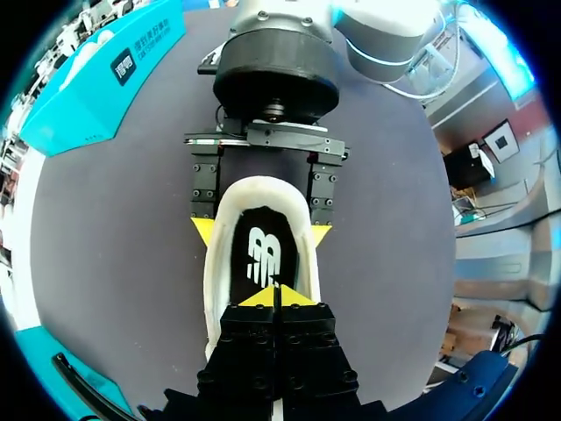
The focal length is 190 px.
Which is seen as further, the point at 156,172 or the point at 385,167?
the point at 385,167

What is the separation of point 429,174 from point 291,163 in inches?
10.92

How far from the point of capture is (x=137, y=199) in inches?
7.09

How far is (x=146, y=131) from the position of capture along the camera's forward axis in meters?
0.197

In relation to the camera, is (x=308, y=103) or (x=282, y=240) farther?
(x=282, y=240)

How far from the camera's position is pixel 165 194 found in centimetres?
18.8

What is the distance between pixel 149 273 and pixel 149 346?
103mm

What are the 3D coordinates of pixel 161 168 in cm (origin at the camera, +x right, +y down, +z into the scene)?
(-14.5, -5.7, 19.2)

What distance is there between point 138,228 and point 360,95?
0.413m

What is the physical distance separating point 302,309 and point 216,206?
0.102 metres

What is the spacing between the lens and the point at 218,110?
21.8 centimetres

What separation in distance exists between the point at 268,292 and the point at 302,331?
35mm

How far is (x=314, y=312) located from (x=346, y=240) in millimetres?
148

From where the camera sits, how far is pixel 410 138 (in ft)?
0.893

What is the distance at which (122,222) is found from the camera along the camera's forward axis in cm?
17.1

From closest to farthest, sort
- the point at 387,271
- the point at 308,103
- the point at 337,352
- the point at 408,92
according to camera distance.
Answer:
the point at 337,352 → the point at 308,103 → the point at 387,271 → the point at 408,92

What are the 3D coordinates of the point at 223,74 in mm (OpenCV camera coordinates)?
(-24, -62, 62)

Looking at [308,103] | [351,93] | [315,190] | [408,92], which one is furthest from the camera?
[408,92]

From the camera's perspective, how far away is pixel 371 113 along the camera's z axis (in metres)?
0.264

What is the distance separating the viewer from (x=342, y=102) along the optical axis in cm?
25.7

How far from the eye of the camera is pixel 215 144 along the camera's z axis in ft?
0.437

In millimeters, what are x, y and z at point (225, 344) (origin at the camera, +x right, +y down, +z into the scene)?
(-22, 55, 62)
